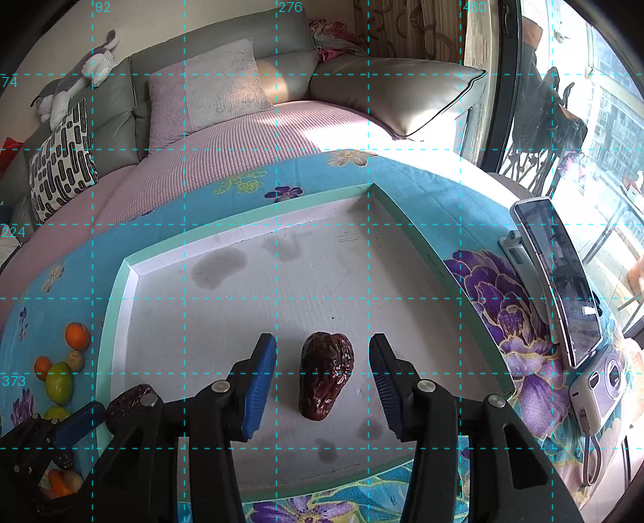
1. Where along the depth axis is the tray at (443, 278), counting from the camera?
0.172 meters
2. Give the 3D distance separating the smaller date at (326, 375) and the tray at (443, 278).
0.113 meters
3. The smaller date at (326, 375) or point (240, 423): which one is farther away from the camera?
the smaller date at (326, 375)
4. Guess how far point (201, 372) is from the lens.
0.162 meters
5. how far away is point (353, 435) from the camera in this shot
0.131 meters
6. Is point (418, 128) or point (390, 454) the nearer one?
point (390, 454)
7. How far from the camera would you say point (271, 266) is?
0.221 meters
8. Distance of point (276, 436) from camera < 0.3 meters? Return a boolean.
true
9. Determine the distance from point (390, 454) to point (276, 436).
0.074 meters
